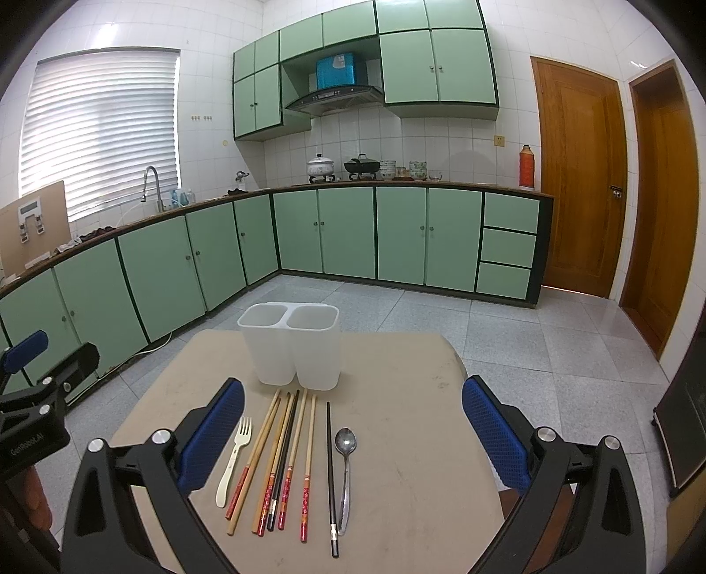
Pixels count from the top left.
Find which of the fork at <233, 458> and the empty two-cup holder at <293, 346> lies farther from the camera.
The empty two-cup holder.
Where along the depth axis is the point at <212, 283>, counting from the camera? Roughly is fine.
Around 1.68 metres.
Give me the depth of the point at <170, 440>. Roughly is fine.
Around 0.06 metres.
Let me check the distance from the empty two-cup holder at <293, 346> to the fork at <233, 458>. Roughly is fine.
Around 0.18 metres.
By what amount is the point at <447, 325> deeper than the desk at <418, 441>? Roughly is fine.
Around 1.19 metres.
